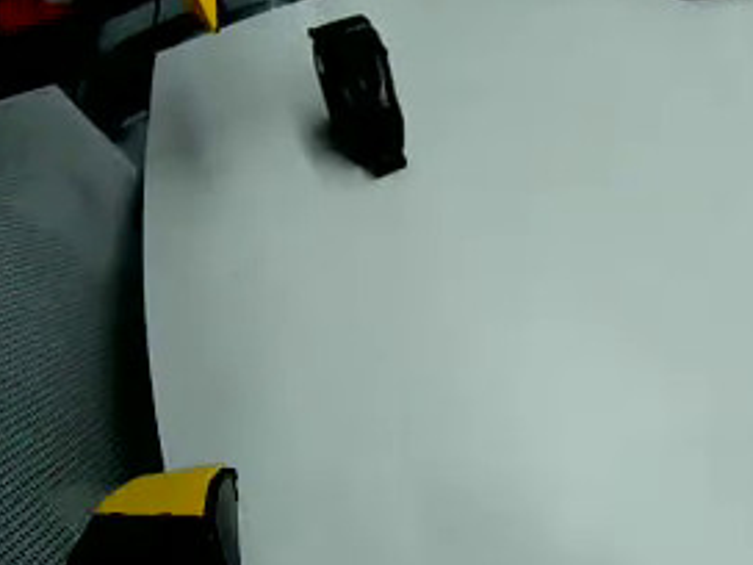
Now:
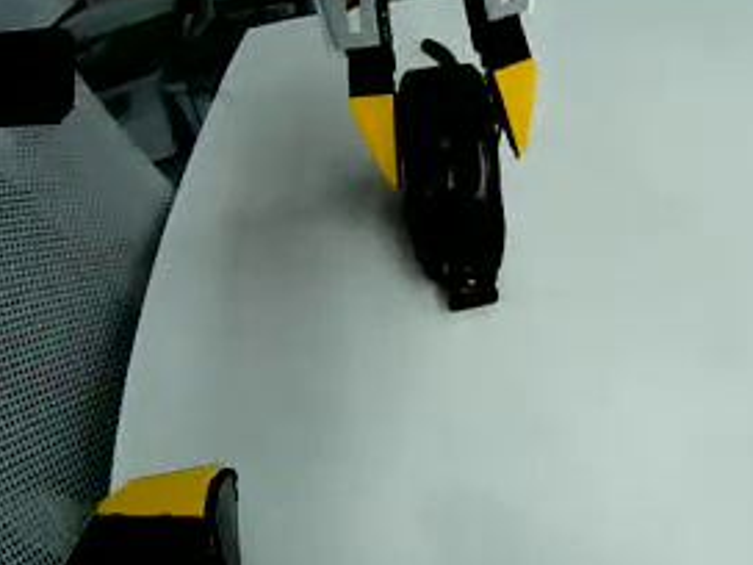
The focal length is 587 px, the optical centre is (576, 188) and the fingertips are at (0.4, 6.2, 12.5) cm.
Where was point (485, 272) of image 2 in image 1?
[396, 152]
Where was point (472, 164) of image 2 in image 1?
[373, 71]
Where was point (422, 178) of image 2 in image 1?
[341, 87]
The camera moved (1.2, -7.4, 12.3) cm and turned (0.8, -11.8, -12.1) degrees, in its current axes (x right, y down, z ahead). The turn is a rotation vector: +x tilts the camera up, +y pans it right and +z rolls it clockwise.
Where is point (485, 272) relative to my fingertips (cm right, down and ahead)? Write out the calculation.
In image 1: (396, 152)
Lens distortion: small
With the camera's turn undone = (396, 152) rotated by (-0.8, 11.8, 12.1) degrees = (531, 138)
Shift in y = 138 − 272 = -134 px
Pixels from centre = 138 − 188 = -50 px
Depth = (focal length × move down − pixels from centre × move ahead) / shift = (587 × (-7.4) − (-50) × 12.3) / (-134) = (-4343.8 − (-615)) / (-134) = -3728.8 / (-134) = 27.8 cm
Right of the camera ≈ -4.4 cm
Down from the camera ≈ 4.1 cm
From the fingertips = (right, down, depth) − fingertips = (-4.4, 4.1, 27.8) − (0.4, 6.2, 12.5) = (-4.8, -2.1, 15.3) cm
Would the fingertips close on that exact spot? no
